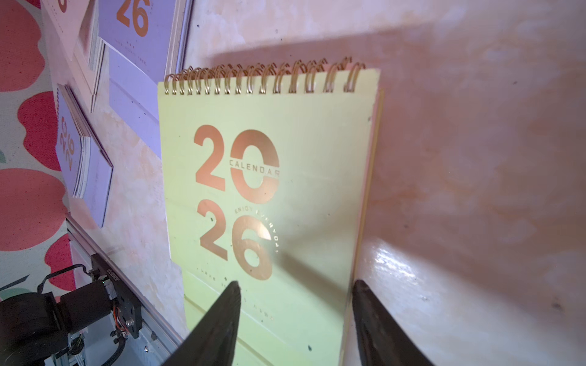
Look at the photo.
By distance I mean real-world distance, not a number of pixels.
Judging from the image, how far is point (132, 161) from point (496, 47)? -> 0.369 m
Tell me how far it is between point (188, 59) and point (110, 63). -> 0.166 m
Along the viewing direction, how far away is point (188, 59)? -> 0.189 m
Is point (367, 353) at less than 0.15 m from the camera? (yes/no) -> yes
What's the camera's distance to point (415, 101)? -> 0.102 m
